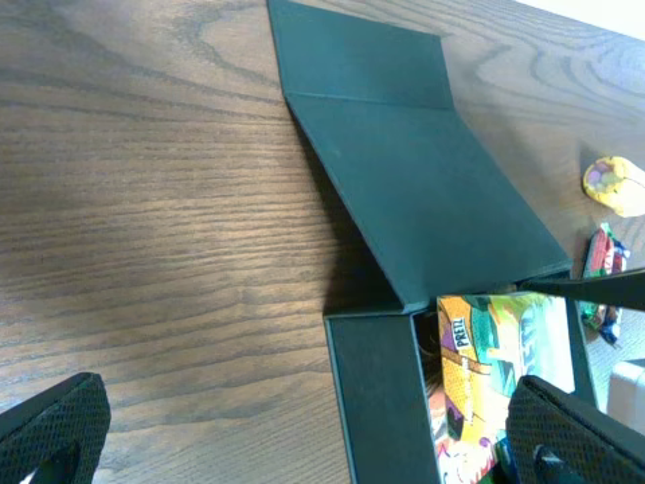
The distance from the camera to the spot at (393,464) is 27.4 cm.
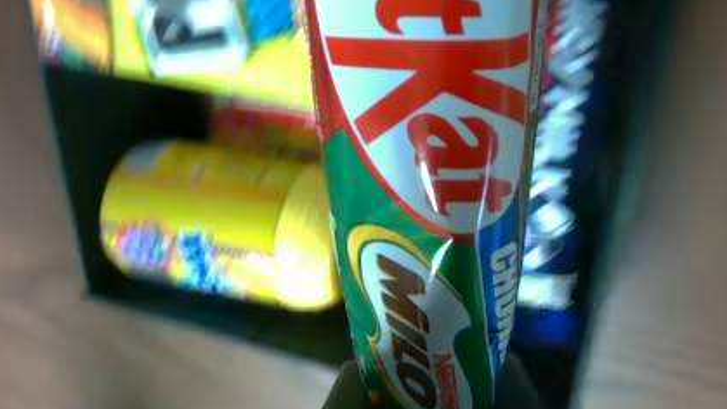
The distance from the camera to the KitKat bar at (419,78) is 5.5 cm.
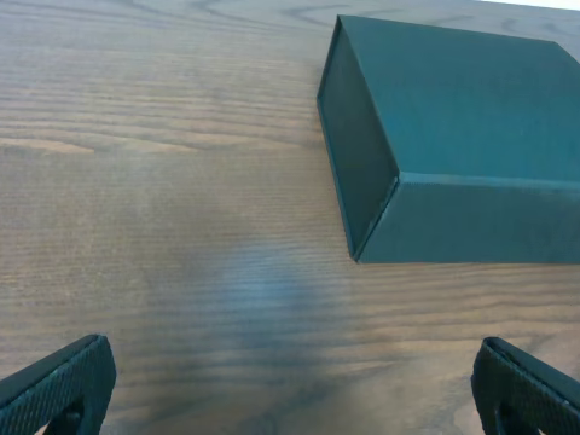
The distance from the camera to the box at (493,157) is 21.9 cm.
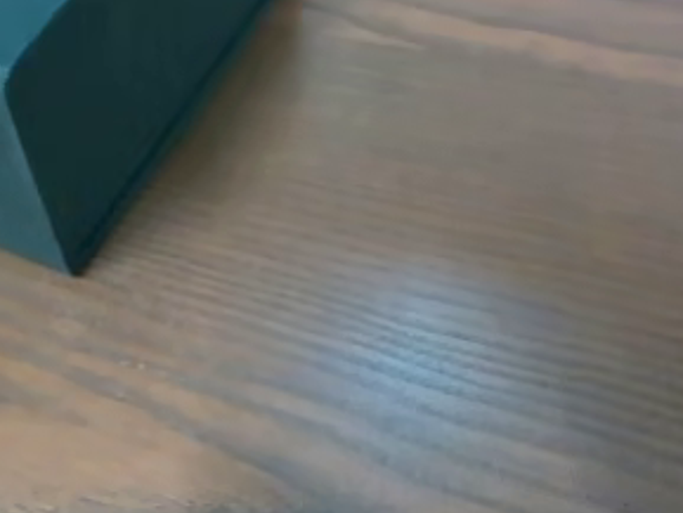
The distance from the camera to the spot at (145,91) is 23.7 cm.
